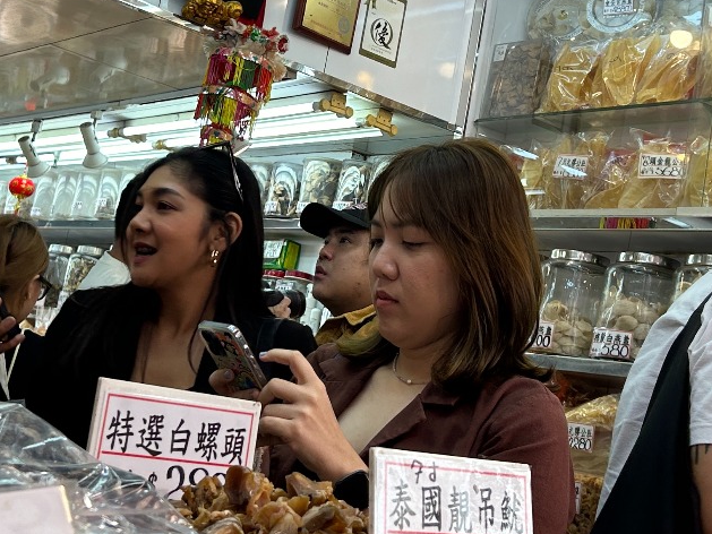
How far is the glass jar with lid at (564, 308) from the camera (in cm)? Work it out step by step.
Opposite edges: (576, 250), (563, 355)
Physical size: about 33.6 cm
Size in the image = sqrt((576 - 563)^2 + (355 - 250)^2) = 106 px
Focal length: about 1180 px
Distance = focal length * physical size / size in the image = 1180 * 33.6 / 106 = 374.0 cm
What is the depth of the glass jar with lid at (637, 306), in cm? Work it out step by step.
Opposite edges: (648, 252), (620, 360)
Physical size: about 34.1 cm
Size in the image = sqrt((648 - 620)^2 + (360 - 252)^2) = 112 px
Distance = focal length * physical size / size in the image = 1180 * 34.1 / 112 = 359.3 cm
